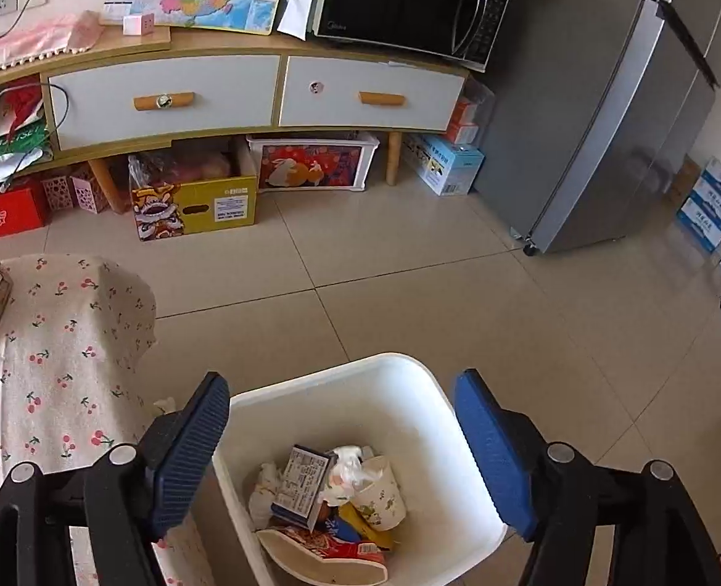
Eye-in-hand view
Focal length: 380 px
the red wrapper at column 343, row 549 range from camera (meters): 0.380
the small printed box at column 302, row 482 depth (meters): 0.428
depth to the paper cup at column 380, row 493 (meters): 0.415
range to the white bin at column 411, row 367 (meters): 0.379
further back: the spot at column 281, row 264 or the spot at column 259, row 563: spot at column 281, row 264
